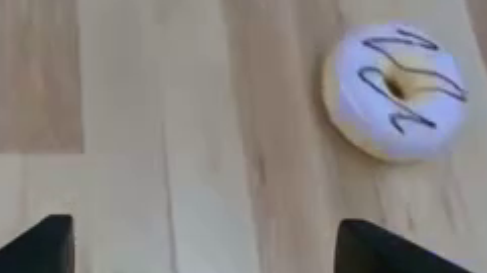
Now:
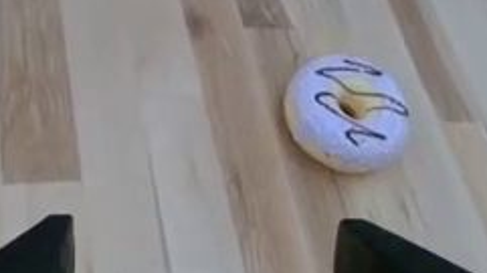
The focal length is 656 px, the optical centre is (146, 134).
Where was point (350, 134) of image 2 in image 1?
[395, 119]
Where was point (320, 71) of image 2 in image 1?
[367, 42]
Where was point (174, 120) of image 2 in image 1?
[195, 87]
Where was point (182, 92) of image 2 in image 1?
[206, 54]
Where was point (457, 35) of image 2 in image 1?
out of view
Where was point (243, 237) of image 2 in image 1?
[261, 229]
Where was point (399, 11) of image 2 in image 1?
out of view
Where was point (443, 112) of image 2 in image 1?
out of view
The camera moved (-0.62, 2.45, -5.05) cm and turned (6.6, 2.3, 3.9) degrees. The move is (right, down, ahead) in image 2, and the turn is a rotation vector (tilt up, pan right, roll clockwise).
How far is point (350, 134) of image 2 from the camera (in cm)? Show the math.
In image 1: (395, 119)
Lens distortion: small
Corrected for the turn = (395, 119) rotated by (-6.6, -2.3, -3.9) degrees = (367, 179)
Disparity in y = 179 - 134 = 45 px
Pixels from centre = 179 - 134 = 45 px
Depth = (focal length * move down - pixels from centre * move ahead) / disparity = (656 * 2.45 - 45 * (-5.05)) / 45 = (1607.2 - (-227.25)) / 45 = 1834.45 / 45 = 40.8 cm
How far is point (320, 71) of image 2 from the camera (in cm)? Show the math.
In image 1: (367, 42)
Lens distortion: small
Corrected for the turn = (367, 42) rotated by (-6.6, -2.3, -3.9) degrees = (332, 105)
Disparity in y = 105 - 71 = 34 px
Pixels from centre = 105 - 134 = -29 px
Depth = (focal length * move down - pixels from centre * move ahead) / disparity = (656 * 2.45 - (-29) * (-5.05)) / 34 = (1607.2 - 146.45) / 34 = 1460.75 / 34 = 43.0 cm
